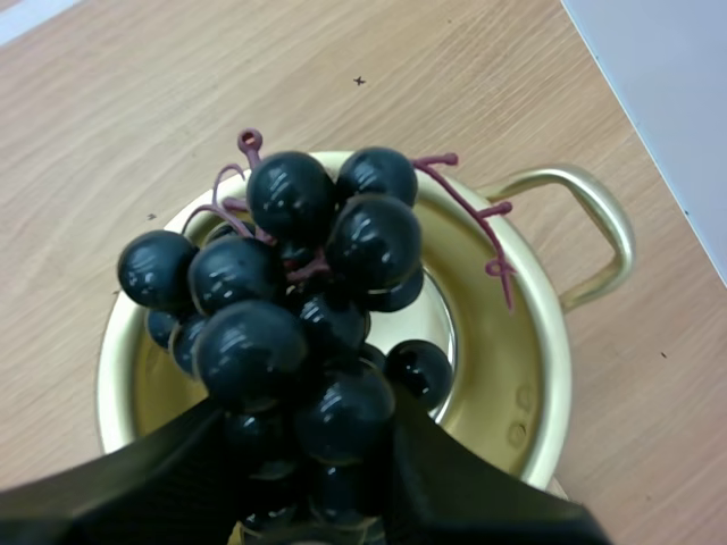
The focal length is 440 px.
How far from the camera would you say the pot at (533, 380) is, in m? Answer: 0.165 m or so.
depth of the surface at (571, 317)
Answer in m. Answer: Its depth is about 0.240 m.
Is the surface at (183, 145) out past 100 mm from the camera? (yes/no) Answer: yes
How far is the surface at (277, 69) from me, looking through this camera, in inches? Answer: About 8.5 in from the camera.
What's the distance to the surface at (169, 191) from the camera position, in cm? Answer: Its depth is about 21.1 cm.
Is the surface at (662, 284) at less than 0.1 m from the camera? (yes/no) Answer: no
